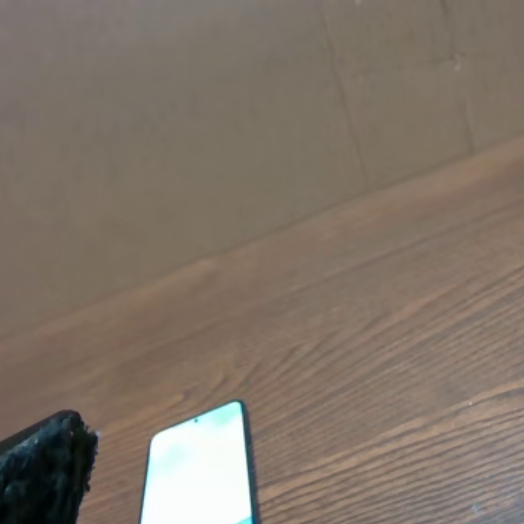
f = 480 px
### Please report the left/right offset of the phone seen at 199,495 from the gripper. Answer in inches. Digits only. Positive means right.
-3.0

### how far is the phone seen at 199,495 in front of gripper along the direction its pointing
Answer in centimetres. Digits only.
13.5

